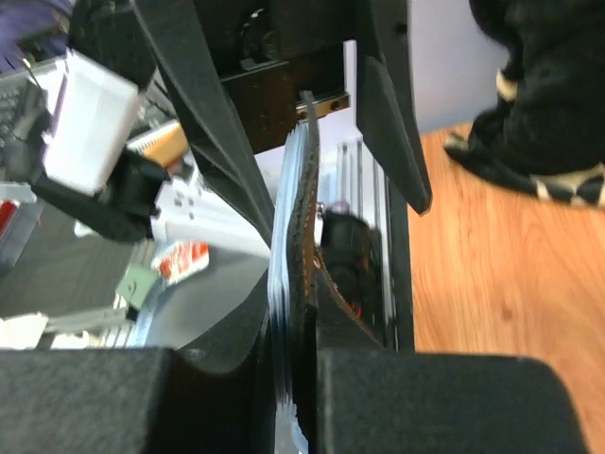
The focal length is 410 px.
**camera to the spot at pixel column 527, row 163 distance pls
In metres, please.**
0.530 m, roughly.

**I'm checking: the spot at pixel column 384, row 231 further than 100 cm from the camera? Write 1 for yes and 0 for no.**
0

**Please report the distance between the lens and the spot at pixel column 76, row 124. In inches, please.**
It's about 13.8 in away.

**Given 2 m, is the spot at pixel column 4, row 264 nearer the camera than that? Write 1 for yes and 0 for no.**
0

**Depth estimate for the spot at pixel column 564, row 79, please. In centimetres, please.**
About 43.5 cm.

